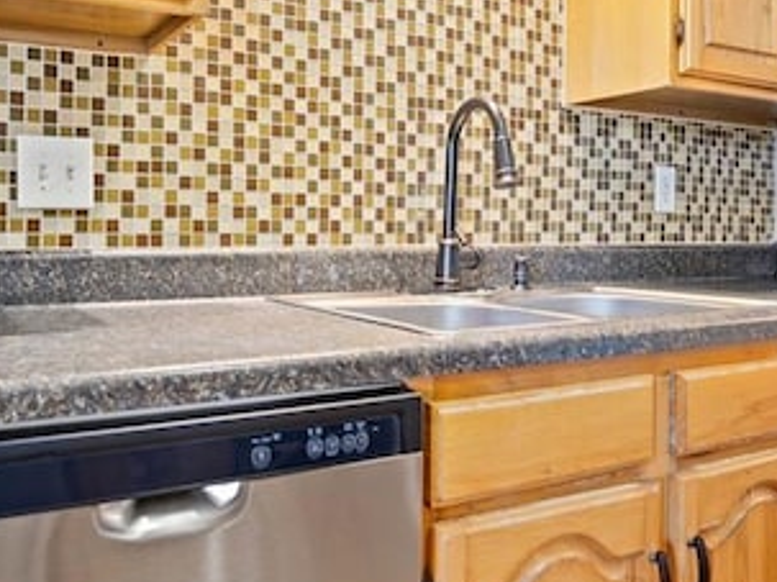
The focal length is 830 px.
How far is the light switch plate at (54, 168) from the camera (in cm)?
142.3
